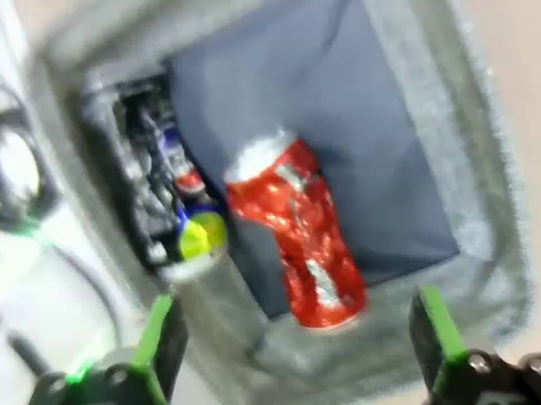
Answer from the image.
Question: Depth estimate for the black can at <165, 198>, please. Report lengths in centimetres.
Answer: Close to 24.0 cm.

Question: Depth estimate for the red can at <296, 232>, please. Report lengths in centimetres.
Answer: Close to 24.3 cm.

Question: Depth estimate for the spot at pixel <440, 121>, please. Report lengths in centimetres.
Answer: Close to 24.5 cm.

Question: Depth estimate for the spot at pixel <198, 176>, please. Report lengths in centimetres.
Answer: Close to 26.2 cm.

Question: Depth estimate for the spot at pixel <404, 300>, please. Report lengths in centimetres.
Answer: Close to 28.5 cm.

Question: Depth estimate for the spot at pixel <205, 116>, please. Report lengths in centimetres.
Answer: Close to 26.7 cm.

